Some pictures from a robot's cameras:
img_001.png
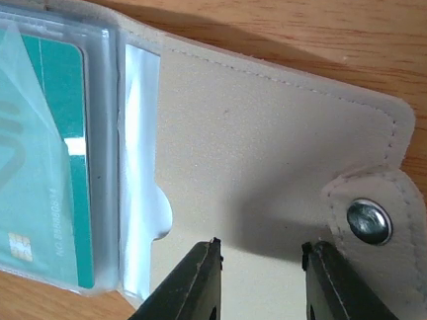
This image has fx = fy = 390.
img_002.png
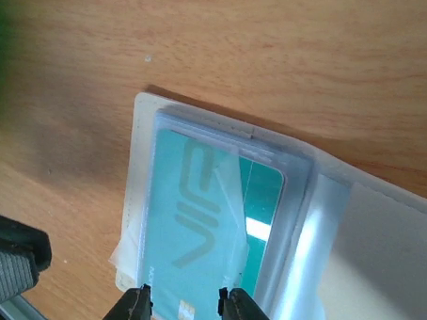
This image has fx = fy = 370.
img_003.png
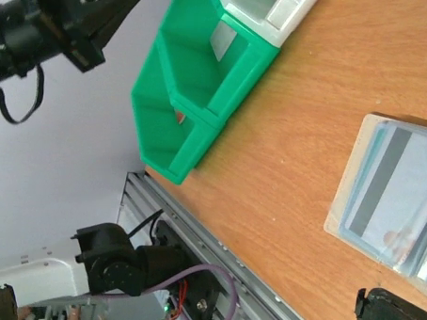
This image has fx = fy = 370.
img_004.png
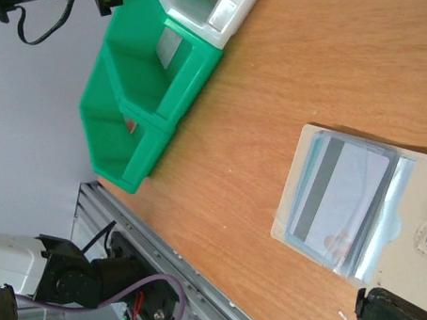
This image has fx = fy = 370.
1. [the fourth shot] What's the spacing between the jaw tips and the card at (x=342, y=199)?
The card at (x=342, y=199) is 21 centimeters away.
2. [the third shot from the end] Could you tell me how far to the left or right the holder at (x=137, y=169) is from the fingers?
Probably 2 centimeters left.
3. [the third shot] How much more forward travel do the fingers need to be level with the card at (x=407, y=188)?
15 centimeters or so.
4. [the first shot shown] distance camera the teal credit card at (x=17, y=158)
That's 12 centimeters.
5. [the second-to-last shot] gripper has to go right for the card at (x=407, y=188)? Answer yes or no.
Yes.
